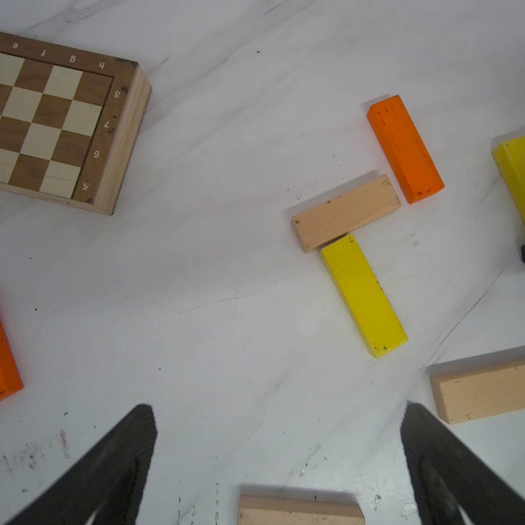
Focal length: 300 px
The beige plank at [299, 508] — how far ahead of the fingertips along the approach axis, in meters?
Approx. 0.049 m

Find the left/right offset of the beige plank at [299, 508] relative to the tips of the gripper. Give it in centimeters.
Right: 1.4 cm

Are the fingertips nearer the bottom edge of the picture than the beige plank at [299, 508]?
No

